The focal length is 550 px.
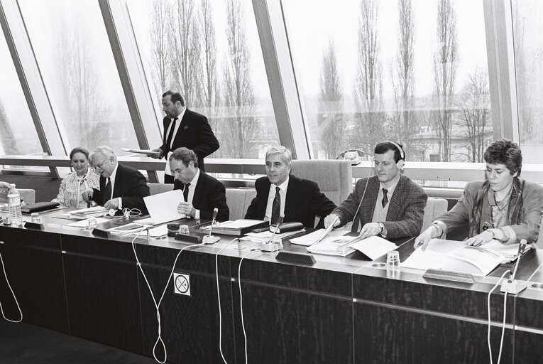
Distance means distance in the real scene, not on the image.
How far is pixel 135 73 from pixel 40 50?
189 cm

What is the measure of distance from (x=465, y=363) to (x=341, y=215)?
134cm

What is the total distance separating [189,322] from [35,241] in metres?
1.25

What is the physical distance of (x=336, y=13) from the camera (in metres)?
4.62

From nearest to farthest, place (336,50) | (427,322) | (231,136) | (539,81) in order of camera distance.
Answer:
(427,322) → (539,81) → (336,50) → (231,136)

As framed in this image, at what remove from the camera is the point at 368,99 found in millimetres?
4715

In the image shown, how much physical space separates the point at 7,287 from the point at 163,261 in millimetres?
1425

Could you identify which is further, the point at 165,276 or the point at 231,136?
the point at 231,136

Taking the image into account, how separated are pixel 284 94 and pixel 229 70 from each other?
79 centimetres

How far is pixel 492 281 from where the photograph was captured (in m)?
1.99

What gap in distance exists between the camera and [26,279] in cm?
343

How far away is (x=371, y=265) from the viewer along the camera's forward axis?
89.5 inches

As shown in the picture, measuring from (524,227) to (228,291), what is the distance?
142 centimetres

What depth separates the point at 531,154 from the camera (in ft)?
13.6

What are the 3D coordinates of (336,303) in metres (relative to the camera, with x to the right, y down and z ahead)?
(0.27, 0.50, 2.25)

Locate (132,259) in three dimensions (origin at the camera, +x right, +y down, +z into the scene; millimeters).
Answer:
(-742, 411, 2916)

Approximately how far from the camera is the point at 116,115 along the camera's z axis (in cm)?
654

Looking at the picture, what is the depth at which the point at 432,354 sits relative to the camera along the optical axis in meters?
2.01

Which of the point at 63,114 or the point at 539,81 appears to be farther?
the point at 63,114

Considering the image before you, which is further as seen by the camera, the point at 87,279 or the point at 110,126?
the point at 110,126

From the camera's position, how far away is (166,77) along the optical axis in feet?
19.2

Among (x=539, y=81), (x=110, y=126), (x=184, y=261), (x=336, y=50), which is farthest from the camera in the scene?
(x=110, y=126)

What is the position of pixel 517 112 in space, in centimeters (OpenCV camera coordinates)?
(183, -51, 406)
